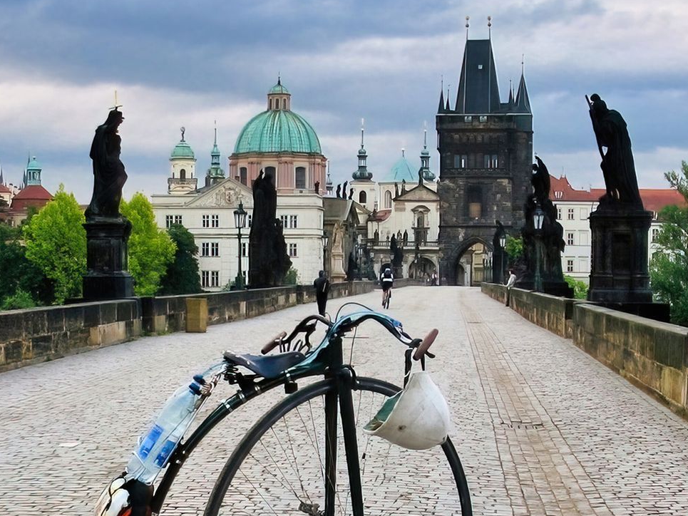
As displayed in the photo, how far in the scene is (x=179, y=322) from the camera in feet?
86.4

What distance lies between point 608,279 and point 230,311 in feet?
37.6

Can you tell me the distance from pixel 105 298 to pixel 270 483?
20.6 m

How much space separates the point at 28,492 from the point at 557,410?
6.23 m

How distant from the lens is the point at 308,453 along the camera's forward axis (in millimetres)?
3666

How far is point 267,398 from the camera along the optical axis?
12.0 meters

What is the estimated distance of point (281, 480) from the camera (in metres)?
3.62

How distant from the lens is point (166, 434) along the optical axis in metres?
3.15

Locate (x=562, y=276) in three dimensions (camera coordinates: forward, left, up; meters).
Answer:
(42.67, -7.48, -0.65)

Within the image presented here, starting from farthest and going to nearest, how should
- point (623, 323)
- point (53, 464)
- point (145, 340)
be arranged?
1. point (145, 340)
2. point (623, 323)
3. point (53, 464)

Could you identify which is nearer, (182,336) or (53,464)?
(53,464)

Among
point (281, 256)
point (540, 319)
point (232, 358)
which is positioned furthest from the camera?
point (281, 256)

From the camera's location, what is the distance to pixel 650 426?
10.9 metres

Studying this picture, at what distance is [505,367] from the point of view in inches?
701

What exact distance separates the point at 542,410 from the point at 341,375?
8.95 metres

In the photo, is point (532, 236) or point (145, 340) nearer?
point (145, 340)

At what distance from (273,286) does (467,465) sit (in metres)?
33.3

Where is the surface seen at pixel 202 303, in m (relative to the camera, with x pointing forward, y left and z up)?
(26.56, 2.98, -0.96)

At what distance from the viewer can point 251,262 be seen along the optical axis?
145 ft

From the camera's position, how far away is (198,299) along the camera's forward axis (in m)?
26.7

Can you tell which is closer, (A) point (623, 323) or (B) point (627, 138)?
(A) point (623, 323)

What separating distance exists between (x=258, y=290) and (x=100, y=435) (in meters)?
26.8

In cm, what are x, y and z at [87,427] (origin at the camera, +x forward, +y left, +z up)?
(1055, 216, -143)
